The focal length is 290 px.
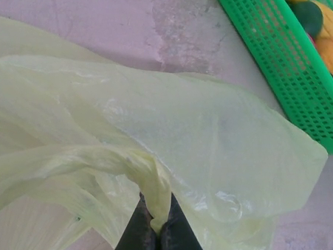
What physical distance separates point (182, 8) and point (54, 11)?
0.175 metres

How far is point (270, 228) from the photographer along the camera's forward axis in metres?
0.348

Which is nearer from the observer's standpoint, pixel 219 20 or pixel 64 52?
pixel 64 52

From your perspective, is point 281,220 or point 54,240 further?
point 281,220

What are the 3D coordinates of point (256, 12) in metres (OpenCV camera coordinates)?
(0.120, -0.152, 0.383)

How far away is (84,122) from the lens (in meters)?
0.259

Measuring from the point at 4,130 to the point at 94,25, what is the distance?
0.493 feet

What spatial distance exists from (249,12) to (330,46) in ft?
0.476

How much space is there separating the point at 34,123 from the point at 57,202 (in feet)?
0.223

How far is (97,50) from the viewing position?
0.304 m

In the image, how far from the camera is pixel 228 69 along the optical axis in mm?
401

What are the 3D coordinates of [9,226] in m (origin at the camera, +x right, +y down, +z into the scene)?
(-0.120, 0.077, 0.218)

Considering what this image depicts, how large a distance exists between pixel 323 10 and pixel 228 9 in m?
0.169

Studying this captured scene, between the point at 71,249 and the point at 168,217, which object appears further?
the point at 71,249

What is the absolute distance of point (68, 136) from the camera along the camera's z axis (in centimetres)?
24.5

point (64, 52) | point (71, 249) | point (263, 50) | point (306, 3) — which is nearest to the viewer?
point (71, 249)

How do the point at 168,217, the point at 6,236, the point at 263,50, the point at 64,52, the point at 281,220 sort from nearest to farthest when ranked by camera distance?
the point at 168,217
the point at 6,236
the point at 64,52
the point at 281,220
the point at 263,50

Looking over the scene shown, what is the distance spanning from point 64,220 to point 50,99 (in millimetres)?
103

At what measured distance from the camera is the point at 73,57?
0.930ft

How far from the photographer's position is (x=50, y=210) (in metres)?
0.234

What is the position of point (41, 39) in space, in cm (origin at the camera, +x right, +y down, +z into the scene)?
(-12.3, -8.3, 27.1)

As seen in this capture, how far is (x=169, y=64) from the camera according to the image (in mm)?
350

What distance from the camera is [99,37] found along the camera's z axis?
309mm
